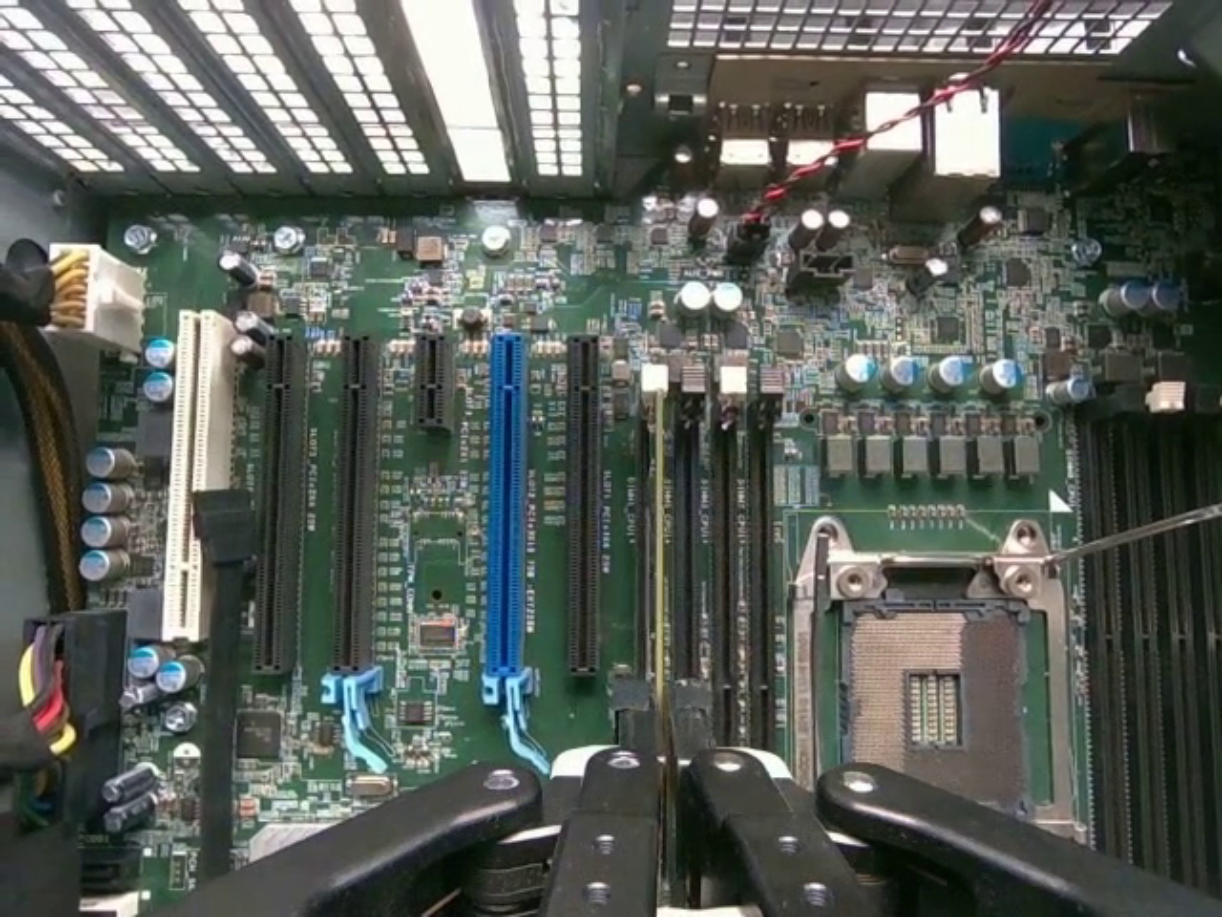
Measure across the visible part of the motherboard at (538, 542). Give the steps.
Physical span ≈ 27.1 cm
Opposite edges: (87, 557), (1080, 525)
Span in the image = √((1080 - 87)² + (557 - 525)²) = 994 px
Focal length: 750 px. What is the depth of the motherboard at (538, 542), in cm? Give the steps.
Distance = focal length · physical span / span in the image = 750 · 27.1 / 994 = 20.4 cm
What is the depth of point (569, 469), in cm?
20.5
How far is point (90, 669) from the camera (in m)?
0.186
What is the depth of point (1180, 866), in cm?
20.0
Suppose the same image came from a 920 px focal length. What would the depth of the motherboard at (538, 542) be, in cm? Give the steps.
Distance = focal length · physical span / span in the image = 920 · 27.1 / 994 = 25.1 cm
